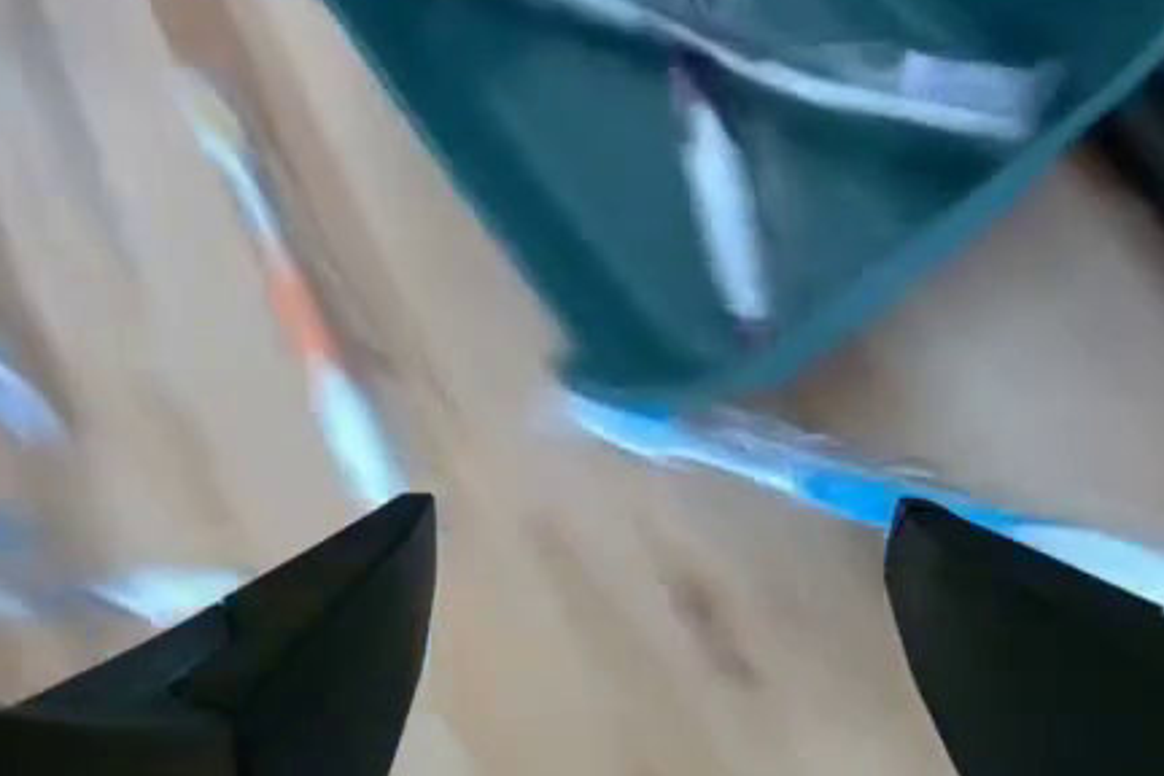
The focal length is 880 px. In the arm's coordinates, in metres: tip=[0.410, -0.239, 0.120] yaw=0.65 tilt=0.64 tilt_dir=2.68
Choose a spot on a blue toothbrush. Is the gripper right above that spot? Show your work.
Blue toothbrush: at (852, 489)
Spot straight below the gripper: (777, 549)
Error right in the picture ≈ 0.020 m
Error up in the picture ≈ 0.015 m
Picture right, in the arm's axes = (cos(yaw), sin(yaw)) = (cos(0.65), sin(0.65)) = (0.796, 0.605)
Picture up, in the arm's axes = (-sin(yaw), cos(yaw)) = (-0.605, 0.796)
Move = error right * picture right + error up * picture up = 0.020 * (0.796, 0.605) + 0.015 * (-0.605, 0.796) = (0.007, 0.024) m
New position = tip + move = (0.410, -0.239) + (0.007, 0.024) = (0.417, -0.215) m
Distance to move = sqrt(0.007^2 + 0.024^2) = 0.025 m
Lined up (within 0.02 m)? 0.025 >= 0.02, so no
